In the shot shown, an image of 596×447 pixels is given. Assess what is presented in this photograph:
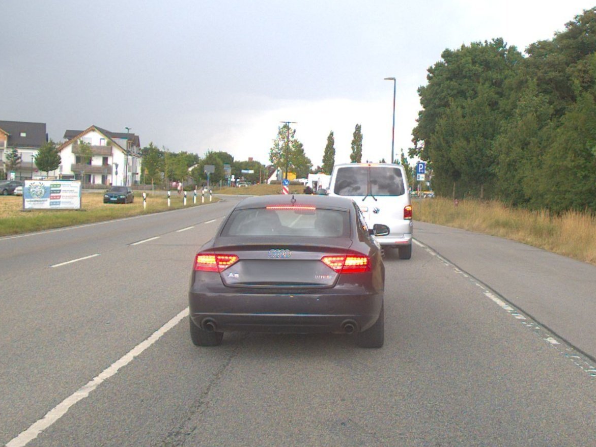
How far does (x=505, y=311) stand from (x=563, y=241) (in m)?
14.3

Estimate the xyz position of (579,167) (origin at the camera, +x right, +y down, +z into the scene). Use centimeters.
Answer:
(1082, -203, 3075)

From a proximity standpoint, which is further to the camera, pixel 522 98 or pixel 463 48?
pixel 463 48

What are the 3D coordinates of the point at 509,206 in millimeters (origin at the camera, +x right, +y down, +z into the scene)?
(9369, -699, 35797)

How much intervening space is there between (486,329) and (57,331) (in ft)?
14.9

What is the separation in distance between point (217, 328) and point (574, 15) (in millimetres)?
48394

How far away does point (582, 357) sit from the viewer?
7.37m

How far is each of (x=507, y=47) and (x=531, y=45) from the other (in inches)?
788

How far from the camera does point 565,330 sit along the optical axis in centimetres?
877

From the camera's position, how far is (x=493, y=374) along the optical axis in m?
6.75

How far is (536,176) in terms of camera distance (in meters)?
35.9

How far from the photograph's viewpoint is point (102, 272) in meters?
14.8

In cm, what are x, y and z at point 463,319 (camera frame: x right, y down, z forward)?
(192, 107, 942)

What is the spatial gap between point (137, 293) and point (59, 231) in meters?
16.1

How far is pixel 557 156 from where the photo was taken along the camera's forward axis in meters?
32.0

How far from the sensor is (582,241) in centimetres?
2178

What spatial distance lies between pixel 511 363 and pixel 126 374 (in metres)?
3.26

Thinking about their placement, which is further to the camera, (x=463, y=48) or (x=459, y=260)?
(x=463, y=48)

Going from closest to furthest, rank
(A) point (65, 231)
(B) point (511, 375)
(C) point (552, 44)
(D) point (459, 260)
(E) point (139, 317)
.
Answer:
(B) point (511, 375) < (E) point (139, 317) < (D) point (459, 260) < (A) point (65, 231) < (C) point (552, 44)

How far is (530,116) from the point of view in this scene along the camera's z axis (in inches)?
1631

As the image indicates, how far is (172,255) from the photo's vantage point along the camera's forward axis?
18.4 m

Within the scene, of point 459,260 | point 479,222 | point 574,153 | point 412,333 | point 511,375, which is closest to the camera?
point 511,375

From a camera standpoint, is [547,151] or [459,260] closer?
[459,260]
